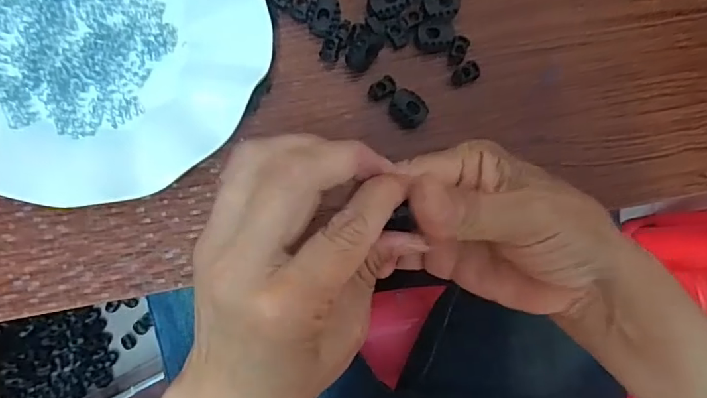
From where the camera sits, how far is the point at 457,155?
0.243m

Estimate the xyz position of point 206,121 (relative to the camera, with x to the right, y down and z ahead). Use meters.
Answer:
(-0.078, -0.041, 0.283)

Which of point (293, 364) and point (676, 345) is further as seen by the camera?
point (676, 345)

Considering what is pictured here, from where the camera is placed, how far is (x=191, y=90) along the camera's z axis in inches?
11.38

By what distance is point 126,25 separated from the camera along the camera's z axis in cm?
29.3

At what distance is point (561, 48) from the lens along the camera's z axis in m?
0.335

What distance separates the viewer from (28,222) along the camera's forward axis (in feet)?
0.914

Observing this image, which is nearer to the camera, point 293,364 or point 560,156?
point 293,364

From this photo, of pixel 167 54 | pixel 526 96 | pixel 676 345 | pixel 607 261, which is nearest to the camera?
pixel 607 261

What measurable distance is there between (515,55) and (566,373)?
251 mm

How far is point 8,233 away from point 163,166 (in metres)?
0.091

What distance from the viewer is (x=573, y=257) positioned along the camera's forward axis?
22.3cm

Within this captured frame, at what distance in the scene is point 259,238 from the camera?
0.185 metres

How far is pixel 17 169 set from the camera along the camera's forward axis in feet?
0.864

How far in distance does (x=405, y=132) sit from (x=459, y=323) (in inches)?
8.46

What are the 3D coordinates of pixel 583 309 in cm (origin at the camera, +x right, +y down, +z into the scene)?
(11.2, 5.4, 25.5)

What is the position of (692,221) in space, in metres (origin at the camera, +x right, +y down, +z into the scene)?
(0.499, 0.036, 0.784)

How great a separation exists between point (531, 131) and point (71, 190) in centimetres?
25.6

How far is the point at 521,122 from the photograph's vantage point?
0.322 m

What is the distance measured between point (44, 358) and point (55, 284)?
538 mm

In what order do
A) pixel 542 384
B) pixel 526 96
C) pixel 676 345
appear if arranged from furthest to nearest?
pixel 542 384 > pixel 526 96 > pixel 676 345

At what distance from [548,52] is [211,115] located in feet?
0.679
